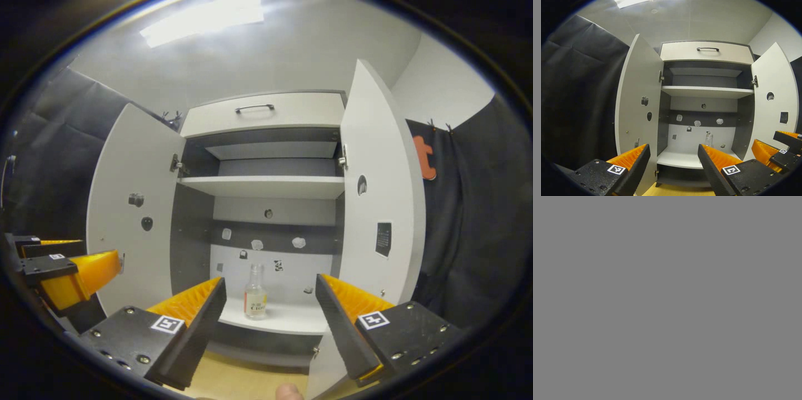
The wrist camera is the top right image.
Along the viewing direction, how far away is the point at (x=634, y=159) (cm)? 9.8 cm
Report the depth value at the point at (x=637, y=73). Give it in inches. 11.3 in
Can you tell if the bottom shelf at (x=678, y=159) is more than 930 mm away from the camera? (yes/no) no
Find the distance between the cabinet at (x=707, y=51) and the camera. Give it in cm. 44.3 cm
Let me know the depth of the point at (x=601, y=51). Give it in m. 0.552 m
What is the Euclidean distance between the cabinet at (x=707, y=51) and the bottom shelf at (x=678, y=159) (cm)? 68.5 cm
